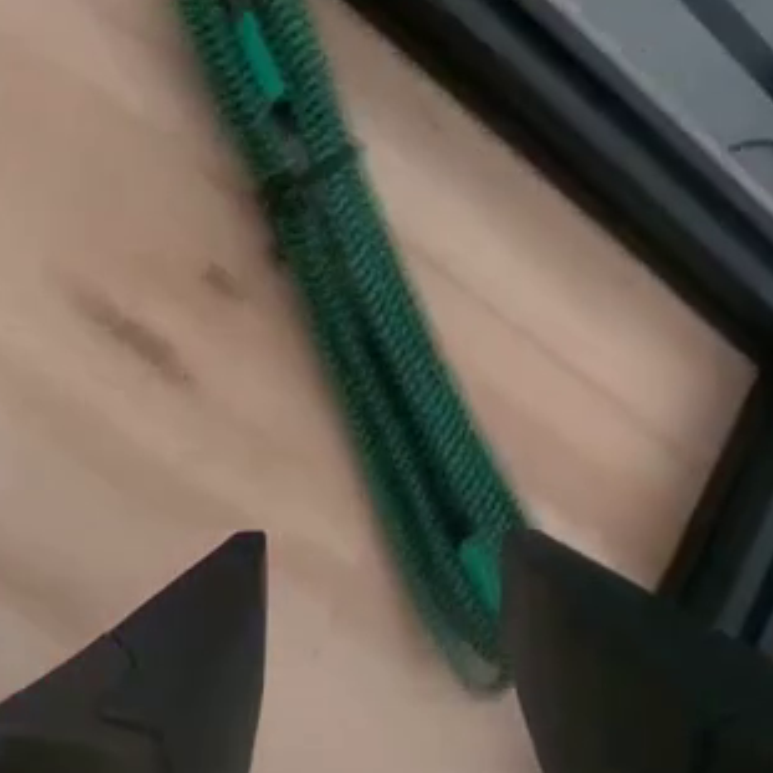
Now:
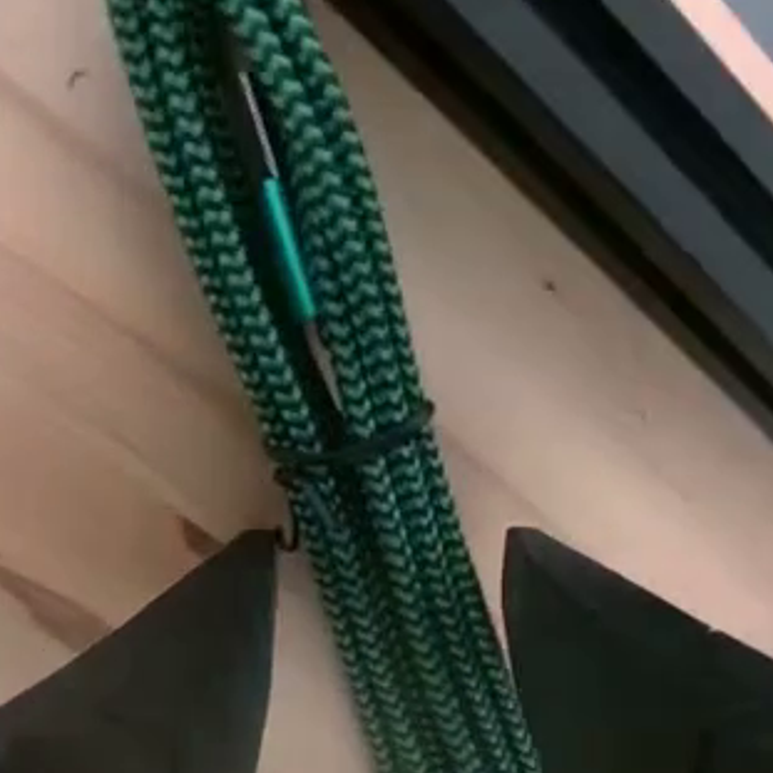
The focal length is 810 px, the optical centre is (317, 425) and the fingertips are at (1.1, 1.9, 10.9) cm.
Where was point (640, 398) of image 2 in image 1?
[508, 210]
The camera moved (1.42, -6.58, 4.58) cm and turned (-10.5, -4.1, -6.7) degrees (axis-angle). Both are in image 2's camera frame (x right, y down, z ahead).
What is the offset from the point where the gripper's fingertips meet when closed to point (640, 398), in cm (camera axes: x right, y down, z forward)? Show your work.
Same point in image 1: (508, 210)
Lens distortion: small
Without the rotation = (508, 210) rotated by (10.5, 4.1, 6.7) degrees = (621, 65)
Disparity in y = 65 − 398 = -333 px
Pixels from centre = 65 − 425 = -360 px
Depth = (focal length × move down − pixels from centre × move ahead) ÷ disparity = (810 × (-6.58) − (-360) × 4.58) ÷ (-333) = (-5329.8 − (-1648.8)) ÷ (-333) = -3681 ÷ (-333) = 11.1 cm
Right of the camera = (x − centre x) × depth ÷ focal length = (640 − 317) × 11.1 ÷ 810 = 4.4 cm
Down from the camera = (y − centre y) × depth ÷ focal length = (398 − 425) × 11.1 ÷ 810 = -0.4 cm
From the fingertips = (right, down, depth) − fingertips = (4.4, -0.4, 11.1) − (1.1, 1.9, 10.9) = (3.3, -2.3, 0.2) cm
Between the fingers? no
